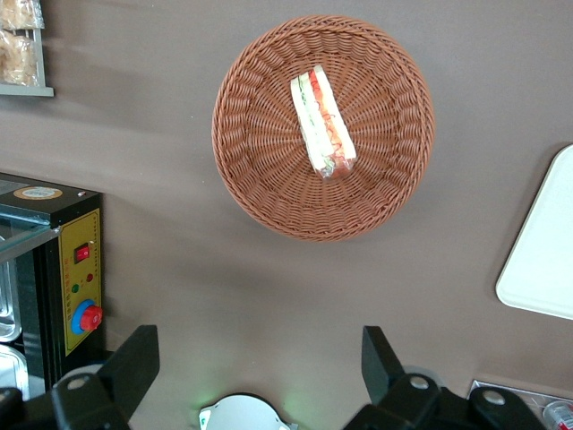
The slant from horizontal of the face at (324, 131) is 45°.
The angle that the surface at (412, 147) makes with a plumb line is 27°.
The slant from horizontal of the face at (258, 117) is 6°.
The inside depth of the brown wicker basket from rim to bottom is 44 mm.
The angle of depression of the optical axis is 71°.
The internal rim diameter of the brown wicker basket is 275 mm.
